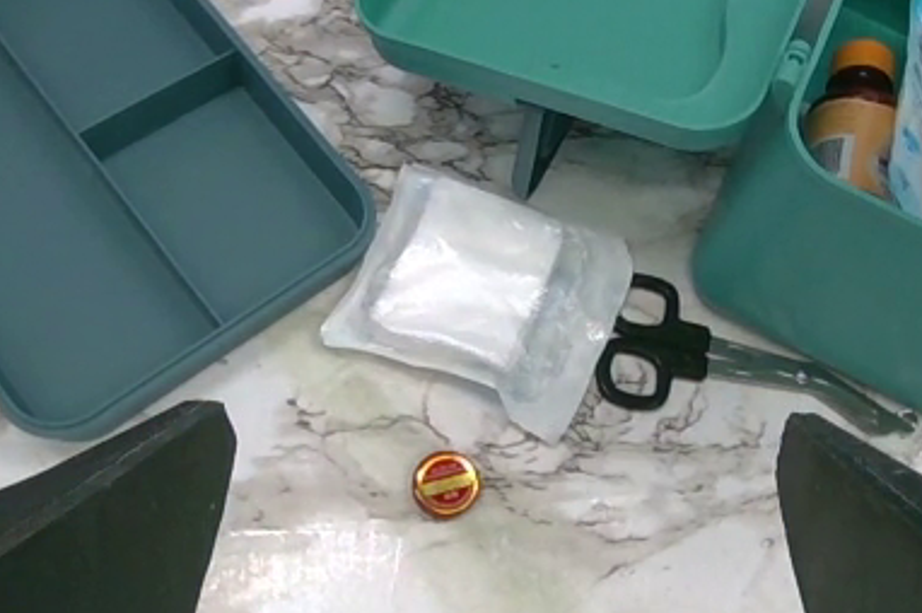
> Can you tell me whether the cap at pixel (445,486) or the dark teal compartment tray at pixel (80,162) is closer to the gripper's fingertips? Return JSON.
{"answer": "cap"}
> Taking the brown bottle as the fixed target, in which direction, right or left, must the dark teal compartment tray at pixel (80,162) travel within the frame? Return JSON.
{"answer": "right"}
> Tell me if the cap at pixel (445,486) is up or down from the brown bottle in this photo. Return JSON.
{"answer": "down"}
